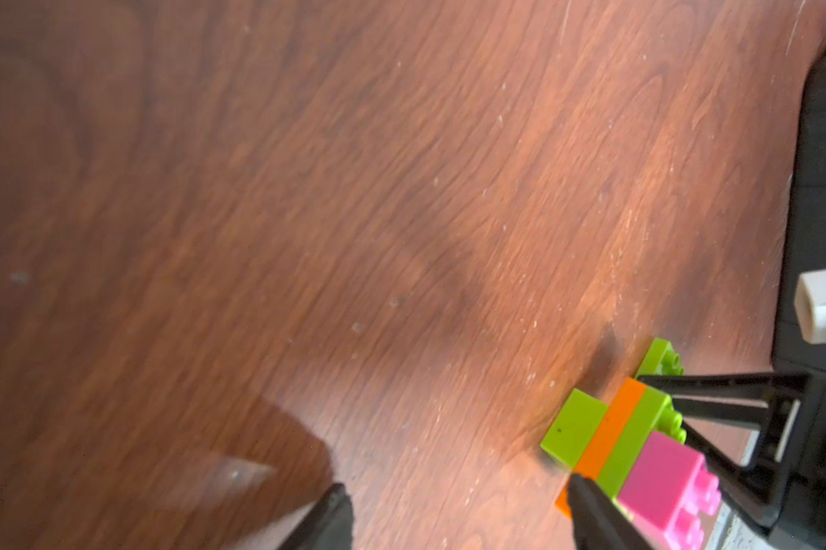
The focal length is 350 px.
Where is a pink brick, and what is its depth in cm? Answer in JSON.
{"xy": [670, 486], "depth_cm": 13.8}
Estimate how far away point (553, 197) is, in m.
0.134
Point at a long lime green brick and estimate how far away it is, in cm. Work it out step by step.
Location: (581, 415)
Opposite edges: (555, 459), (592, 396)
Apparent size = √((592 - 555)² + (459 - 396)²) = 73 px
Real size ≈ 3.2 cm
Distance = focal length · real size / apparent size = 350 · 3.2 / 73 = 15.3 cm
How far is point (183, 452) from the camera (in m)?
0.077
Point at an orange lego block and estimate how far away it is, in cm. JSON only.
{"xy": [633, 389], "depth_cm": 16.0}
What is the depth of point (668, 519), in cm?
13.2
